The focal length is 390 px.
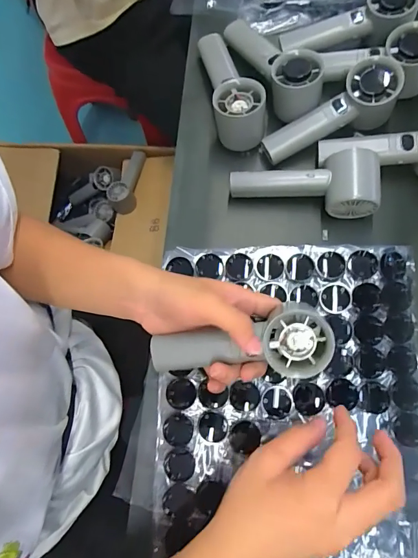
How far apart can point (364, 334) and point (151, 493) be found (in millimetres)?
260

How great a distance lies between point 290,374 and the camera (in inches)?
12.76

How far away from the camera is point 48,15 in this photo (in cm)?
75.1

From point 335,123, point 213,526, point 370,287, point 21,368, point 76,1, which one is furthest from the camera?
point 76,1

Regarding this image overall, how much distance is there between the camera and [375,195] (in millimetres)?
393

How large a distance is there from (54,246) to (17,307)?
7.9cm

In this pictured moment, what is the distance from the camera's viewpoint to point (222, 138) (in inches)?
17.46

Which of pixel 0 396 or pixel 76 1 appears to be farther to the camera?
pixel 76 1

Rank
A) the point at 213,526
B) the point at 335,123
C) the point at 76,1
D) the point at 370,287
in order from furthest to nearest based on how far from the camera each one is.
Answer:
the point at 76,1 > the point at 335,123 > the point at 370,287 > the point at 213,526

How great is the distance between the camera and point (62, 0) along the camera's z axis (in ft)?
2.33

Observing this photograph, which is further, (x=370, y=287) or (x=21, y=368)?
(x=370, y=287)

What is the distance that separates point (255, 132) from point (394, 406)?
1.040 feet

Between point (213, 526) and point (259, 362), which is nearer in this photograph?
point (213, 526)

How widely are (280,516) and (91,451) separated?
0.28m

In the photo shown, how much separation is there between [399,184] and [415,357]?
0.666ft

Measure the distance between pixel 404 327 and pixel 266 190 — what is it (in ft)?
0.66

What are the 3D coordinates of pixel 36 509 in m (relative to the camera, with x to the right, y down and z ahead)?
(-0.163, 0.218, 0.365)

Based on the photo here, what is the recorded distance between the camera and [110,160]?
3.290 feet

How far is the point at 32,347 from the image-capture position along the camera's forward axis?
0.35 metres

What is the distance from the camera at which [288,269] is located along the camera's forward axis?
1.325 feet

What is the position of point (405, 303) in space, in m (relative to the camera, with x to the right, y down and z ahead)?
(0.197, 0.025, 0.389)

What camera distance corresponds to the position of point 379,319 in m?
0.38

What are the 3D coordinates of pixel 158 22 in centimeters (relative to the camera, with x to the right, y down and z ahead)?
(-10.2, -51.7, 78.0)
